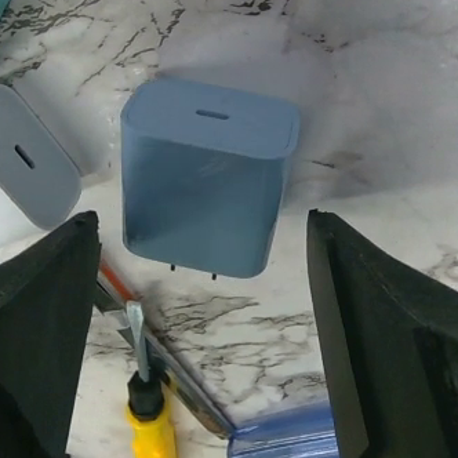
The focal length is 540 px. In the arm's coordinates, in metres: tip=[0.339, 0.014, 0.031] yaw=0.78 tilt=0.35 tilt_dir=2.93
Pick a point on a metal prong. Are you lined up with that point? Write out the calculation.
Metal prong: pixel (133, 308)
Where the gripper would land: (206, 225)
Error right in the picture: about -0.031 m
Error up in the picture: about -0.050 m
Picture right, in the arm's axes = (cos(yaw), sin(yaw)) = (cos(0.78), sin(0.78)) = (0.711, 0.703)
Picture up, in the arm's axes = (-sin(yaw), cos(yaw)) = (-0.703, 0.711)
Move = error right * picture right + error up * picture up = -0.031 * (0.711, 0.703) + (-0.050) * (-0.703, 0.711) = (0.013, -0.057) m
Goal = tip + move = (0.339, 0.014) + (0.013, -0.057) = (0.352, -0.043) m
Length of the move = sqrt(0.013^2 + (-0.057)^2) = 0.058 m
Lined up (within 0.02 m)? 0.058 >= 0.02, so no
